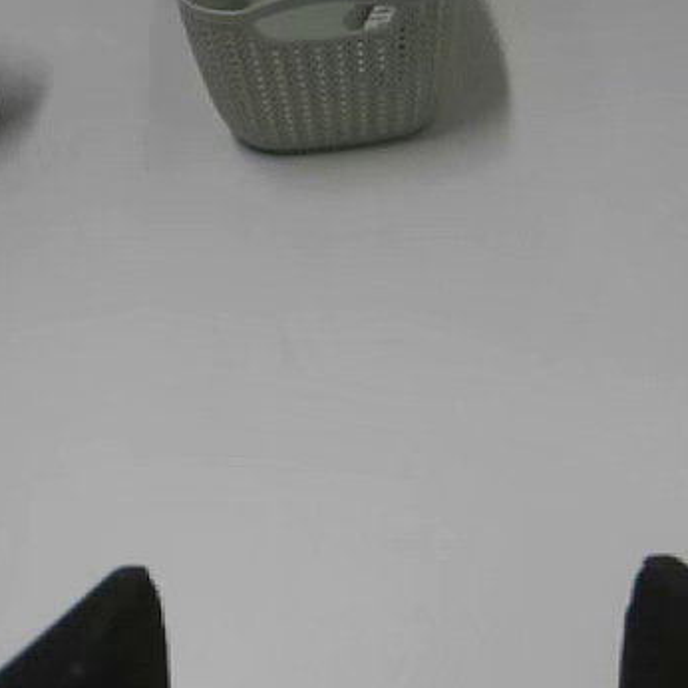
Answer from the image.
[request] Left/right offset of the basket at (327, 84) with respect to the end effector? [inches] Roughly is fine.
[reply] Left by 1 inch
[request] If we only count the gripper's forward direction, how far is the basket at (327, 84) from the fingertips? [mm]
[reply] 427 millimeters
